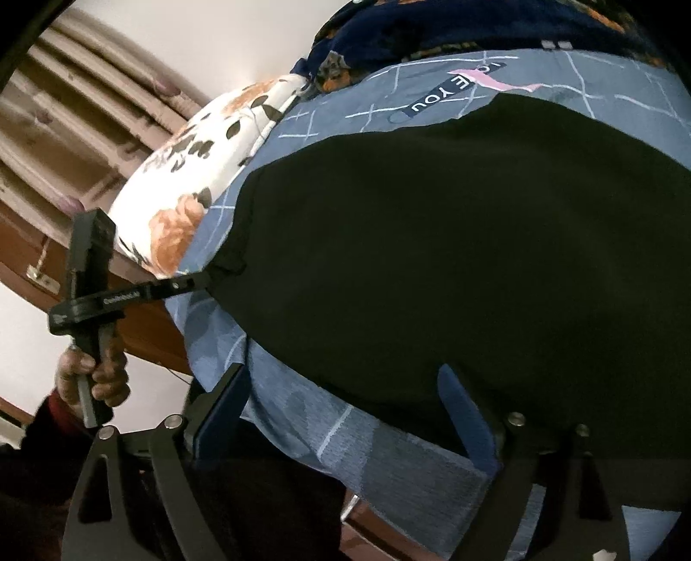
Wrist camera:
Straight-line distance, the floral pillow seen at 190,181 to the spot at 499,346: 0.59 metres.
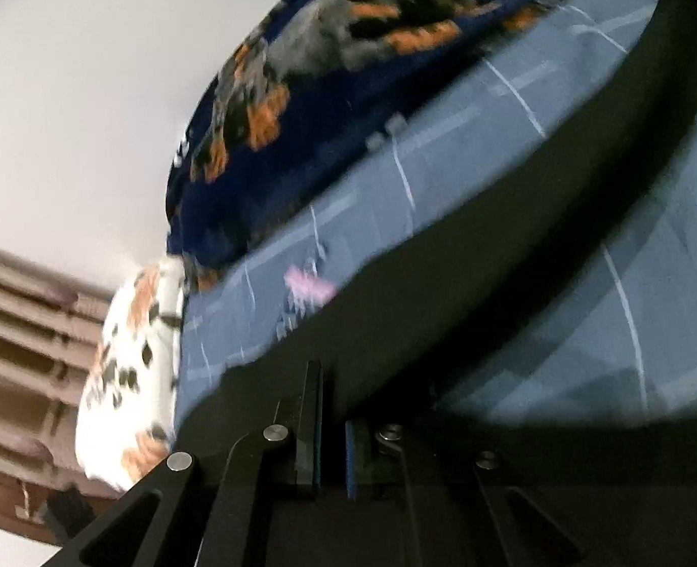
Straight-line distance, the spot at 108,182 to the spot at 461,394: 0.73 metres.
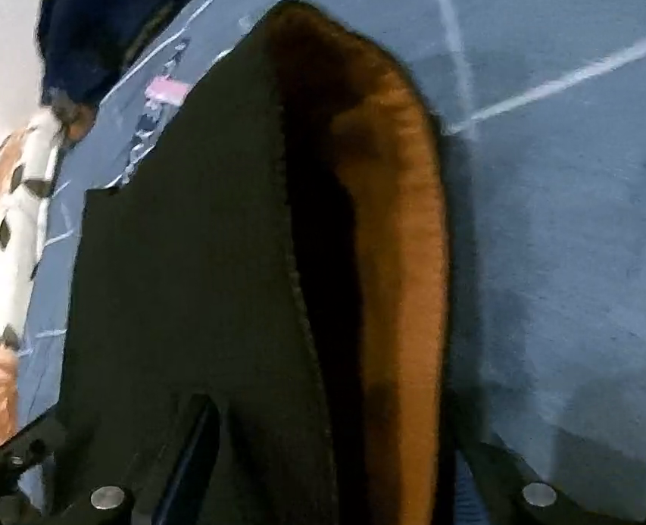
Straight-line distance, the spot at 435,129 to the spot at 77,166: 0.57 metres.
